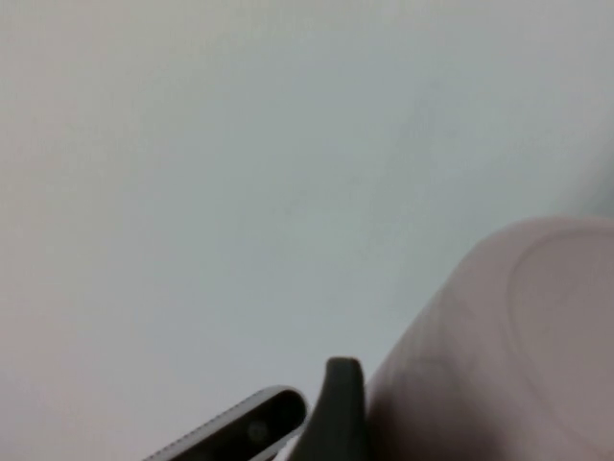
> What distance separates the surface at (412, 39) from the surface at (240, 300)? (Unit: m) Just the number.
0.232
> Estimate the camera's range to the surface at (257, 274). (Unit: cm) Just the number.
44.4
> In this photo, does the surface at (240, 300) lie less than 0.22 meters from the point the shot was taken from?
no
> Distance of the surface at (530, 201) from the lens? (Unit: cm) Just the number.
39.2
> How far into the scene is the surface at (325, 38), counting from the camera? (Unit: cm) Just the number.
34.5
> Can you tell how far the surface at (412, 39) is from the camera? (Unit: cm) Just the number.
34.4
